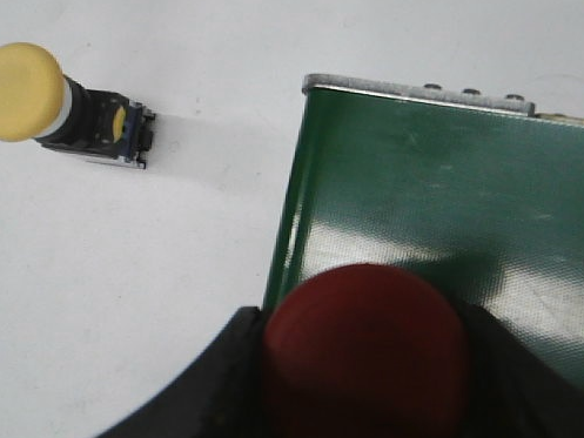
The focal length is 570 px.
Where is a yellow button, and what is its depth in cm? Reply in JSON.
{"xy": [20, 74], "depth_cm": 21.9}
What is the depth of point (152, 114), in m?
0.29
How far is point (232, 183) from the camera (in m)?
0.28
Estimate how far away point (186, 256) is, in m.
0.28
